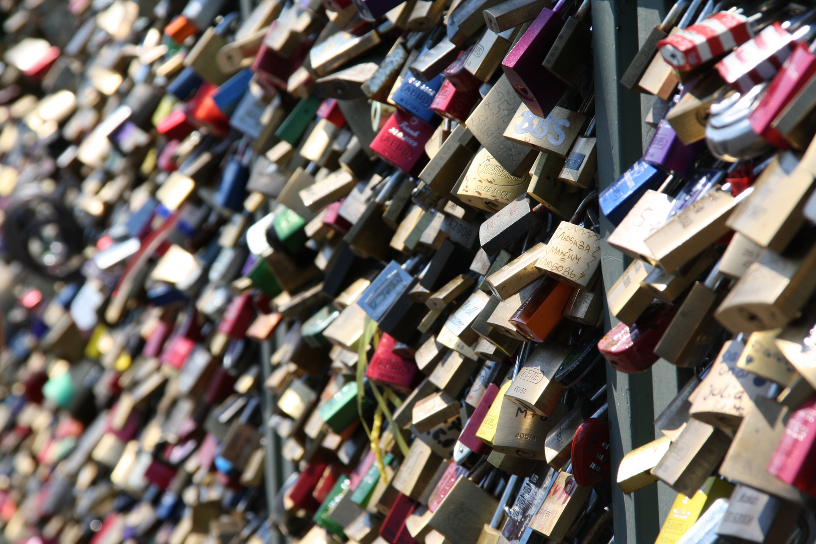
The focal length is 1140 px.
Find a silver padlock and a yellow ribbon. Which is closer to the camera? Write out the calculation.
Silver padlock: pixel (735, 127), depth: about 58.6 cm
Yellow ribbon: pixel (380, 397), depth: about 98.3 cm
Comparison: 58.6 < 98.3
Closer: silver padlock
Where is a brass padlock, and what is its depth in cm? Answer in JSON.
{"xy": [729, 390], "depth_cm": 60.3}
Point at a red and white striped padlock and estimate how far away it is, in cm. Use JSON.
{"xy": [705, 40], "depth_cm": 60.6}
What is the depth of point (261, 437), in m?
1.322
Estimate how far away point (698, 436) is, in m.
0.636
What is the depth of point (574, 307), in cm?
75.3
